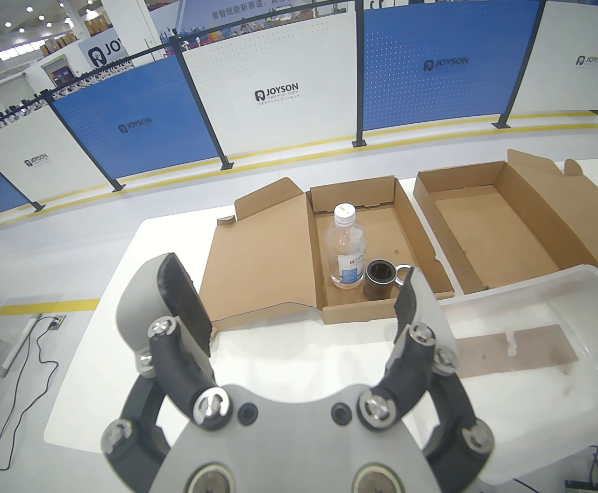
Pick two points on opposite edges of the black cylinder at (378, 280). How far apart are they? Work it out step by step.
True span: about 4.6 cm
Endpoints: (364, 278), (393, 283)
Apparent span = sqrt((393 - 364)^2 + (283 - 278)^2) = 29 px
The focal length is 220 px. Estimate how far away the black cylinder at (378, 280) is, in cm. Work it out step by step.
Depth = focal length * true span / apparent span = 220 * 4.6 / 29 = 34.9 cm
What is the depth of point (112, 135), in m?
2.31
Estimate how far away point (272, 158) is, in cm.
244.6
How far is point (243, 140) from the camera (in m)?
2.38
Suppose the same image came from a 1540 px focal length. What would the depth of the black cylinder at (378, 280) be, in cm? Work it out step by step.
Depth = focal length * true span / apparent span = 1540 * 4.6 / 29 = 244.3 cm
